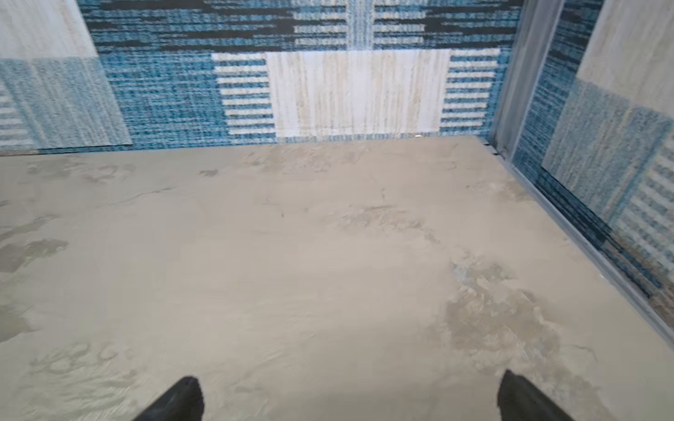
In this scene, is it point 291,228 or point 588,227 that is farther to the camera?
point 588,227

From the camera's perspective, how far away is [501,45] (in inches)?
16.79

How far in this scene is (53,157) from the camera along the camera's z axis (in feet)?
1.413

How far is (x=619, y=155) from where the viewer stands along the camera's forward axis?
302 mm

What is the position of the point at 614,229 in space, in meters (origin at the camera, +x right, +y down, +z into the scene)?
(0.291, 0.019, 0.310)

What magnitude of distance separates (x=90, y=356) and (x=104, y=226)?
144mm

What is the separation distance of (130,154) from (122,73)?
0.101m

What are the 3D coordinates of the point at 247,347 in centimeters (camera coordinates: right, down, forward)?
(-6.0, 8.7, 21.1)

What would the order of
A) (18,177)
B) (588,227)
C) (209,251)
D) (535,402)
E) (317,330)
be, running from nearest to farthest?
(535,402) < (317,330) < (209,251) < (588,227) < (18,177)

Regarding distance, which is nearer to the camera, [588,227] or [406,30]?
[588,227]

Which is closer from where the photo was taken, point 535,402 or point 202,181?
point 535,402

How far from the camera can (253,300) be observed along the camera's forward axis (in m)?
0.241

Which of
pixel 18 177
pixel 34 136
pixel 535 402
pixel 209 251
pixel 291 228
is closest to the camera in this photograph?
pixel 535 402

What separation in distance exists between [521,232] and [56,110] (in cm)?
60.3

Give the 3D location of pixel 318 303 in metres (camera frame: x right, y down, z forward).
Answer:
(-0.013, 0.067, 0.237)

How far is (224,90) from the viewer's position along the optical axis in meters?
0.450

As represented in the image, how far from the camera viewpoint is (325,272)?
0.261m

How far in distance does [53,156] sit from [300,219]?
0.366 metres

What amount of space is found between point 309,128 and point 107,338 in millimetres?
349

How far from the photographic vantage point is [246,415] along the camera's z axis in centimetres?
17.8

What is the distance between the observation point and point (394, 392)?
7.26 inches

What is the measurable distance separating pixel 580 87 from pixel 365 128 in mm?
272

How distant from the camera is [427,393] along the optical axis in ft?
0.600
